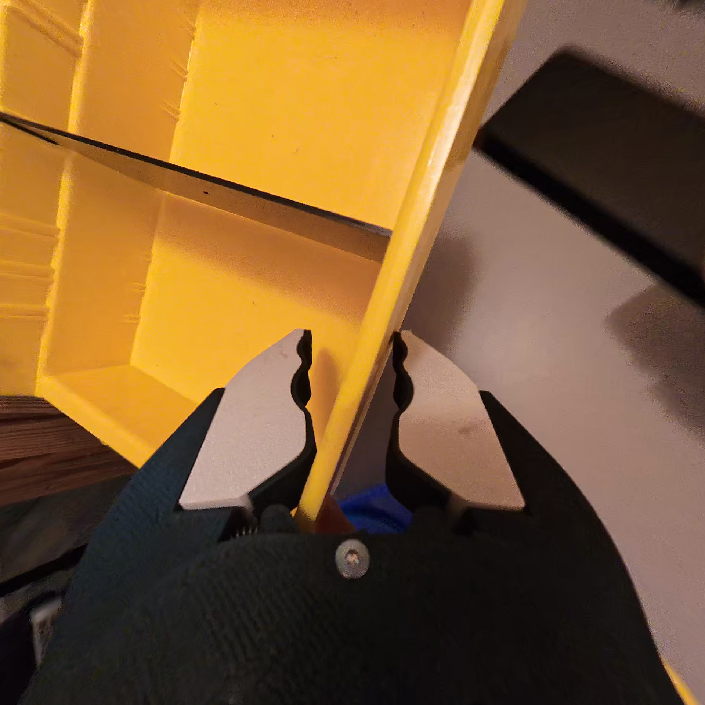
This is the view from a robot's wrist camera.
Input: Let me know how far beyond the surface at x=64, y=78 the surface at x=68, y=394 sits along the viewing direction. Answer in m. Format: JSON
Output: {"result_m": 0.035}
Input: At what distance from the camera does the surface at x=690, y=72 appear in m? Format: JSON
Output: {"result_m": 0.243}
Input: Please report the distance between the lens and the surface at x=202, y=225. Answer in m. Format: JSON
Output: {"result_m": 0.192}
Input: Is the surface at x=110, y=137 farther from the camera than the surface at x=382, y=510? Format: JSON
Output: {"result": false}
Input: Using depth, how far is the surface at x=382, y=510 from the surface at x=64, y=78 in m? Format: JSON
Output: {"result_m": 0.361}
